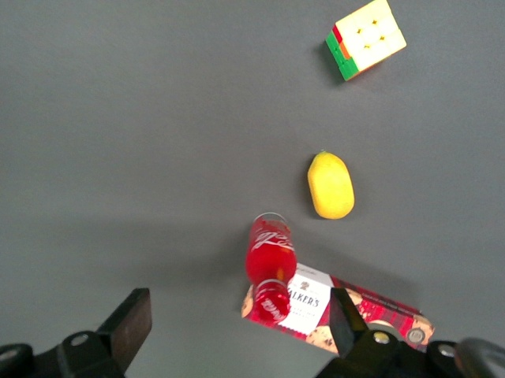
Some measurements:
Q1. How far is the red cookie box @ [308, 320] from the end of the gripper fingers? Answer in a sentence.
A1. The distance separating the red cookie box from the fingertips is 273 mm.

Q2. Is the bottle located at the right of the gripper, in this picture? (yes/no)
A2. Yes

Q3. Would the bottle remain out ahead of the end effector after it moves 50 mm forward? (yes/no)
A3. Yes

